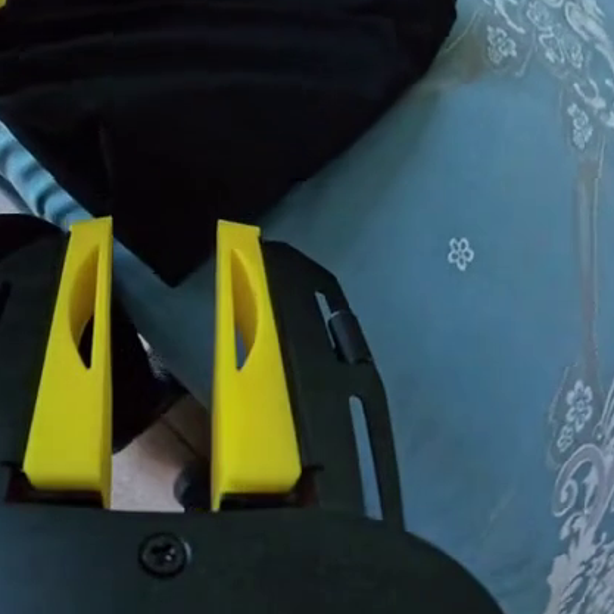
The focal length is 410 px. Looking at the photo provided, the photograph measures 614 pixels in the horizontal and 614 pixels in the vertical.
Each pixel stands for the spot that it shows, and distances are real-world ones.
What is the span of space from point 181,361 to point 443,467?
0.22m

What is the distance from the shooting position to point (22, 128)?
23.1 cm

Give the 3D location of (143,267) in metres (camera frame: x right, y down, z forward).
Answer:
(-0.115, -0.027, 0.274)

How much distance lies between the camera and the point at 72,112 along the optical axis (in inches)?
9.46

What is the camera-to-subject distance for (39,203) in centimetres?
27.3

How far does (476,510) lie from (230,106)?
0.38m

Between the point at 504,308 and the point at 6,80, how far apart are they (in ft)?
1.50

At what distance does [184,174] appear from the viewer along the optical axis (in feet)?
0.88

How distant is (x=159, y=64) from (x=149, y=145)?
0.08 metres

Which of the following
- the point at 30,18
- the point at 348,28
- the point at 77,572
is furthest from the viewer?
the point at 348,28

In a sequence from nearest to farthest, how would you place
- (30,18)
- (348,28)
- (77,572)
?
(77,572) < (30,18) < (348,28)

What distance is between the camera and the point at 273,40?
30.3 cm

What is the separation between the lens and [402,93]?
1.157 ft

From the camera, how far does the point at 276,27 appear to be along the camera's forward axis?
306 millimetres

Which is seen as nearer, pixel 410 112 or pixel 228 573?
pixel 228 573

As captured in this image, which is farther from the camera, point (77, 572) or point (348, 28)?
point (348, 28)

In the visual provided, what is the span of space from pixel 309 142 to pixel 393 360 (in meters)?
0.18

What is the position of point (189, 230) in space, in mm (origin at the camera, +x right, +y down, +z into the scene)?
(-81, -53, 276)

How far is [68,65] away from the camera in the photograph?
9.57 inches

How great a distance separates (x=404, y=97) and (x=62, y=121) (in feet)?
0.99

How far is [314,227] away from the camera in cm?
30.9

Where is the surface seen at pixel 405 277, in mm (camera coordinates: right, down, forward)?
(78, -21, 328)

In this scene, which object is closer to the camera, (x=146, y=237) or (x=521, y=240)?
(x=146, y=237)
